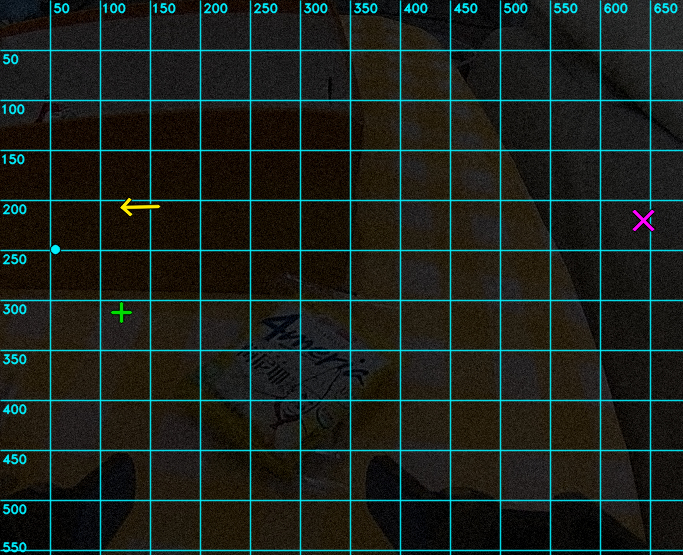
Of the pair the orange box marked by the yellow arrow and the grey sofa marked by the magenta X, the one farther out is the grey sofa.
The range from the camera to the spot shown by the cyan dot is 258 mm.
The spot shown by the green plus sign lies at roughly 272 mm from the camera.
